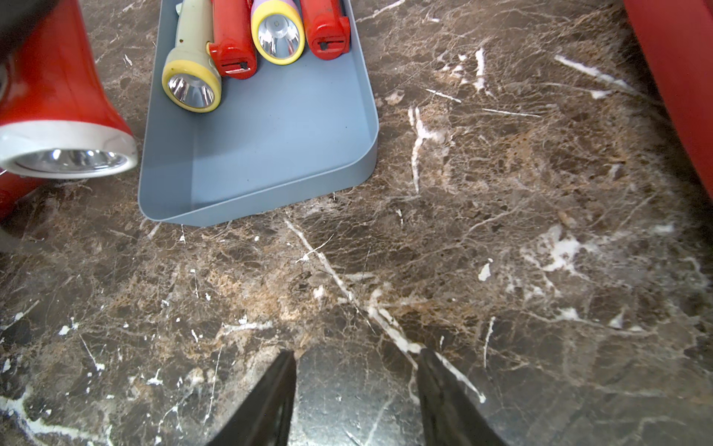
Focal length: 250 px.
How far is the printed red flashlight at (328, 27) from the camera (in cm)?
21.1
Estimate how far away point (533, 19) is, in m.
0.205
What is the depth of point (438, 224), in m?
0.177
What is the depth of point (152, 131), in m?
0.208
